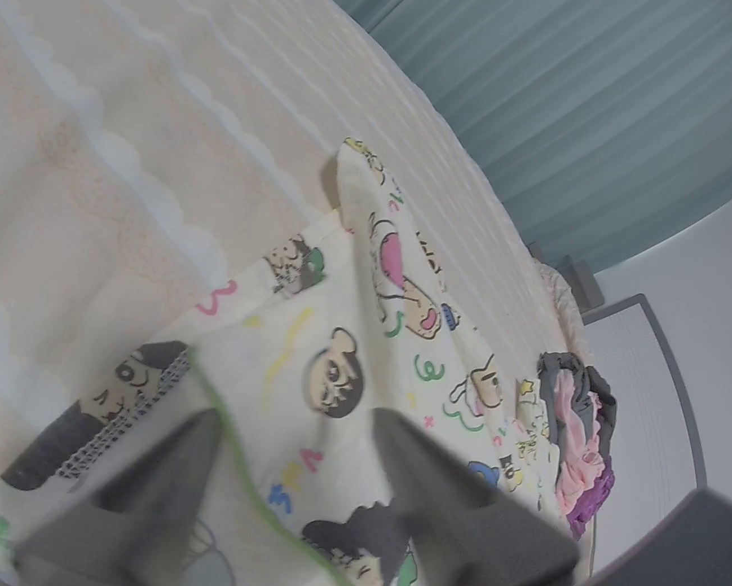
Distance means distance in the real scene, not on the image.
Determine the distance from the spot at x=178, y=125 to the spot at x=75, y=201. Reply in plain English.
Straight-line distance, the spot at x=178, y=125 to the spot at x=75, y=201: 0.072 metres.
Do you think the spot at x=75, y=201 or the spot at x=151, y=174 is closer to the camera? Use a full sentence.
Between the spot at x=75, y=201 and the spot at x=151, y=174, the one that comes first in depth is the spot at x=75, y=201.
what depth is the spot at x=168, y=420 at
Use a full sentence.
From where the picture was taken, the spot at x=168, y=420 is about 0.074 metres away.
